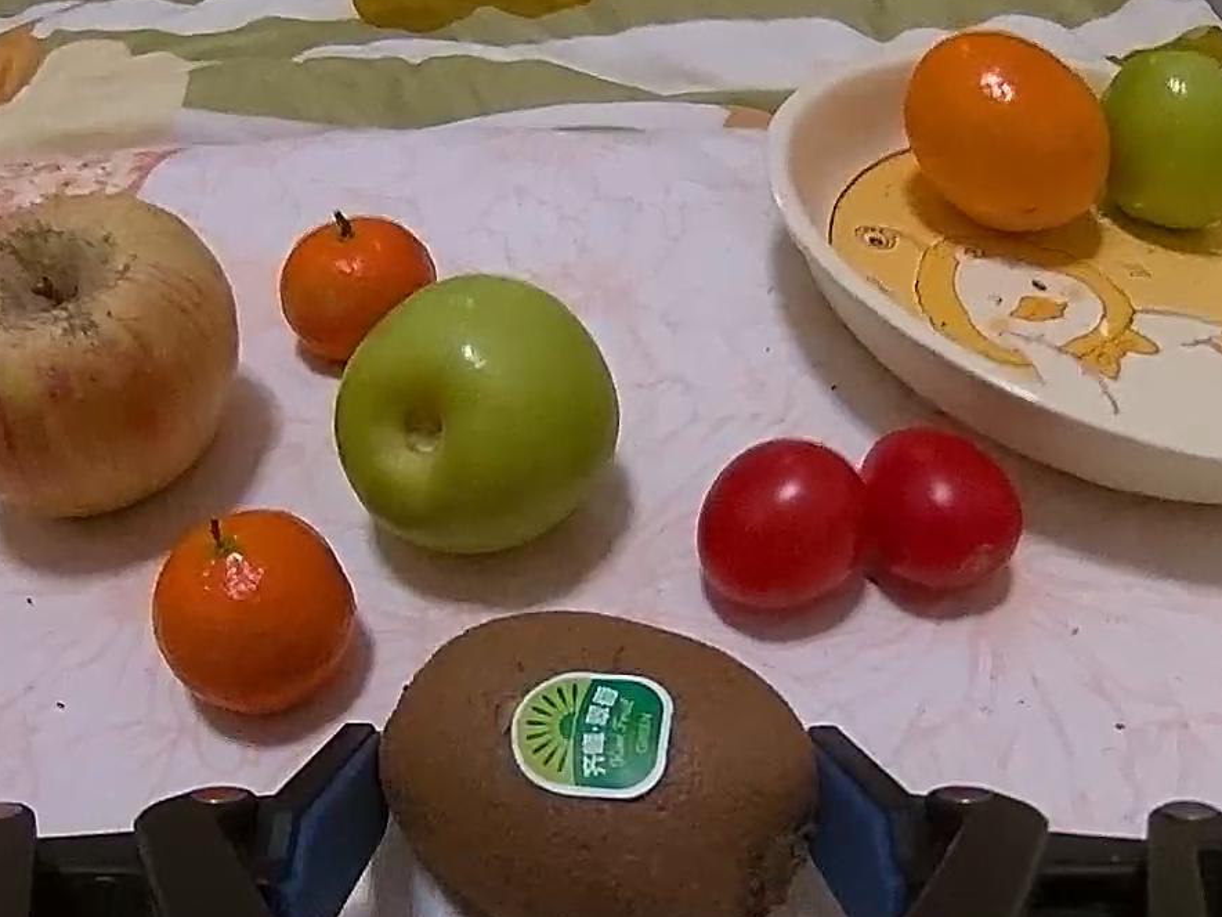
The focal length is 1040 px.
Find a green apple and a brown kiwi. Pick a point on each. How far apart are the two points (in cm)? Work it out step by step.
Green apple: at (477, 411), depth ≈ 18.0 cm
Brown kiwi: at (600, 787), depth ≈ 11.5 cm
Offset across the image ≈ 5.2 cm
Depth offset = 18.0 − 11.5 = 6.5 cm
Straight-line distance = √(offset across the image² + depth offset²) = √(5.2² + 6.5²) = 8.3 cm
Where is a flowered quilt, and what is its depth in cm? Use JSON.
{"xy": [293, 10], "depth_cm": 86.7}
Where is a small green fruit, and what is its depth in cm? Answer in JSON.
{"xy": [1178, 133], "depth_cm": 25.2}
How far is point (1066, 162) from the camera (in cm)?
24.7
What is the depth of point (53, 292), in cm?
18.9
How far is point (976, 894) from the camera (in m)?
0.08
